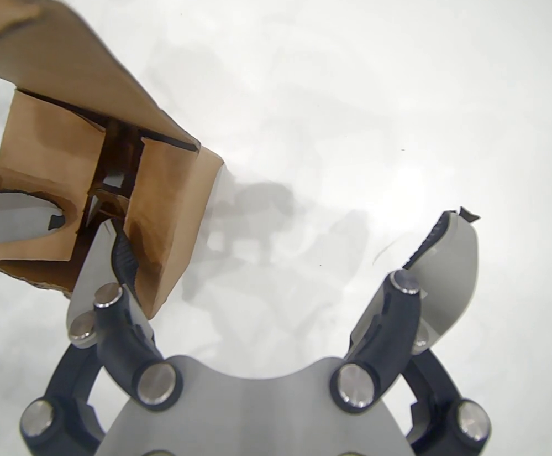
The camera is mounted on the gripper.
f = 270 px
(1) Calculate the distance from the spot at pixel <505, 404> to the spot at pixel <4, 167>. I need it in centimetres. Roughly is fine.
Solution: 41 centimetres
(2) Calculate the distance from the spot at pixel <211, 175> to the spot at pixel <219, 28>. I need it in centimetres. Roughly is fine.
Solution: 10 centimetres
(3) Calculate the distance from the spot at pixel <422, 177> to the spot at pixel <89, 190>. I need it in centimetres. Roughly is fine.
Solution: 22 centimetres
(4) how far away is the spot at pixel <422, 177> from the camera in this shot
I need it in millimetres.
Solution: 199 millimetres
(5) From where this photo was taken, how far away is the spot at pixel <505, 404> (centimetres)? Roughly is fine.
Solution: 25 centimetres
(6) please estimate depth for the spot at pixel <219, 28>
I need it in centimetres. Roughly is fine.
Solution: 17 centimetres
